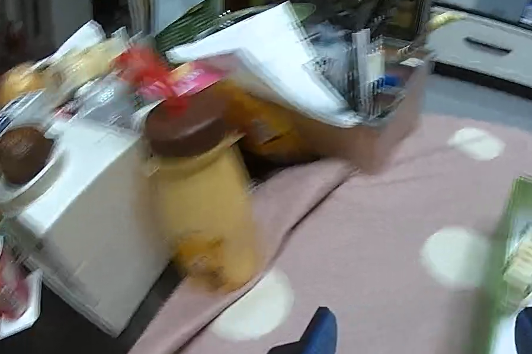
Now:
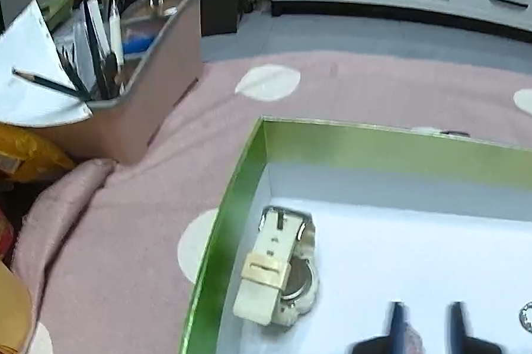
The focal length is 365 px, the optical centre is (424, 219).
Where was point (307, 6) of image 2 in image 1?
[454, 71]
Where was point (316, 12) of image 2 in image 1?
[460, 78]
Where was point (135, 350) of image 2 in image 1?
[381, 312]
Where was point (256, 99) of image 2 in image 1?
[470, 155]
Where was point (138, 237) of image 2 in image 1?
[383, 232]
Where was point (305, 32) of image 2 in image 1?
[450, 95]
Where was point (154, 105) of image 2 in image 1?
[393, 135]
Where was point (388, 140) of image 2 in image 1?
out of view
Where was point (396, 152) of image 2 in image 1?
out of view
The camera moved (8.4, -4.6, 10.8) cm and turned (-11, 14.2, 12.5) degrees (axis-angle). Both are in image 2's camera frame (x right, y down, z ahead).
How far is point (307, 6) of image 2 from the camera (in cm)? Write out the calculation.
Same point in image 1: (454, 71)
Lens distortion: too large to triangulate
Estimated depth: about 144.0 cm
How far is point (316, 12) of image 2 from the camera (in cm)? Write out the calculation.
Same point in image 1: (460, 78)
Lens distortion: too large to triangulate
Estimated depth: about 147.2 cm
